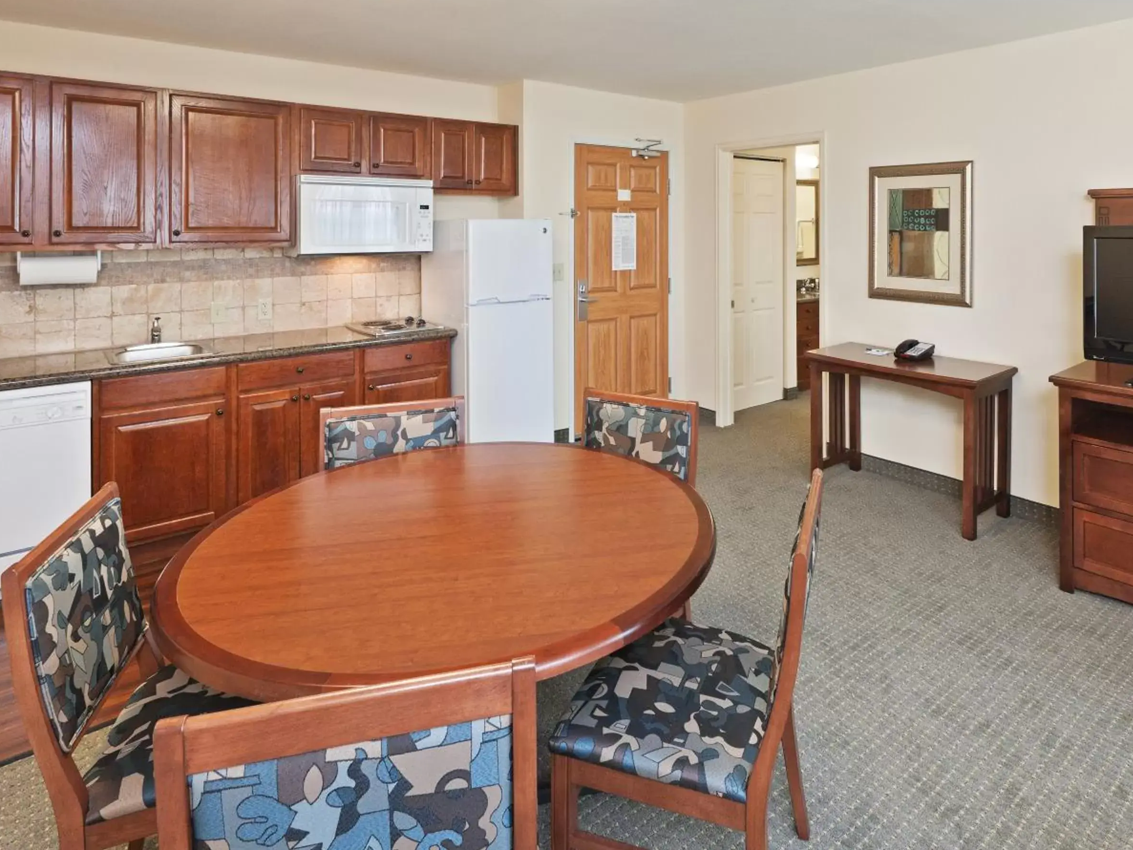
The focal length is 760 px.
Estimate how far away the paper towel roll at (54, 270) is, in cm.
354.1
